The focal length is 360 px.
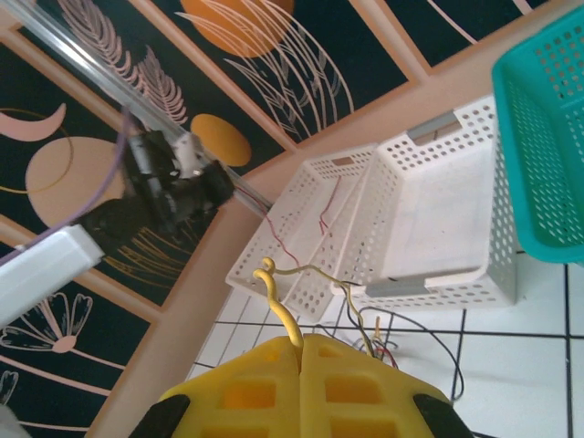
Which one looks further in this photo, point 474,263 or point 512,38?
point 512,38

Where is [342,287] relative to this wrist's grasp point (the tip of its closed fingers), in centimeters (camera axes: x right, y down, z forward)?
(6.4, 5.0, 37.6)

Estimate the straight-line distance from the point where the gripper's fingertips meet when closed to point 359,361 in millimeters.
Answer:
22

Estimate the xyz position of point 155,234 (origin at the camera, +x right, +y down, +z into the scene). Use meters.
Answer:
(-0.340, 0.028, 0.897)

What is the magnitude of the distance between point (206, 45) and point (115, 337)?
2.144 feet

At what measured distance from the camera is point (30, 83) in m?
0.789

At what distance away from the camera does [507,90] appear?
44.1 centimetres

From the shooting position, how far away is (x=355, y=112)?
28.46 inches

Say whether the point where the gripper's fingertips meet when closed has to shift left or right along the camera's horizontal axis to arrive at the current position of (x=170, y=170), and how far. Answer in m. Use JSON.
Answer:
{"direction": "left", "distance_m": 0.167}

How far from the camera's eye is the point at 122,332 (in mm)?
805

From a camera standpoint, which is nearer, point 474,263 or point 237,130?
point 474,263

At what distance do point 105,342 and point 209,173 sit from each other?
0.488m

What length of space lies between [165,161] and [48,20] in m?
0.625

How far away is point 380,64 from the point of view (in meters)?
0.621

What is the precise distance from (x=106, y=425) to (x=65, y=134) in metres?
0.641

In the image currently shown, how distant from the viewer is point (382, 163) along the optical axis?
62.6 centimetres

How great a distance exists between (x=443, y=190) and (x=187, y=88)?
0.615 metres

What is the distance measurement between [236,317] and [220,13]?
0.611 metres

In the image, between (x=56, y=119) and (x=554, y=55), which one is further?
(x=56, y=119)

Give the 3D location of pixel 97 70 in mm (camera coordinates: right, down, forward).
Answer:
(-472, -369, 865)

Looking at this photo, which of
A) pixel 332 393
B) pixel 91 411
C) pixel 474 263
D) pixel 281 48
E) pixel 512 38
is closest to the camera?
pixel 332 393

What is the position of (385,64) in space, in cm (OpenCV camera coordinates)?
(16.2, -27.3, 61.8)

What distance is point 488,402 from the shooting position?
13.45 inches

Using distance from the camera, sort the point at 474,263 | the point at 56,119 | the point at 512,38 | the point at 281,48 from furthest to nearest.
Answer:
the point at 56,119, the point at 281,48, the point at 512,38, the point at 474,263

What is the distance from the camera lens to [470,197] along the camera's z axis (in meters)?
0.510

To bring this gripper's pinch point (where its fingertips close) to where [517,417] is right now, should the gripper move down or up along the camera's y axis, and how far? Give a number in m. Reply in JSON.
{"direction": "down", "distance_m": 0.139}

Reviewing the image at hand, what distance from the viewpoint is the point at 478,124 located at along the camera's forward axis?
20.48 inches
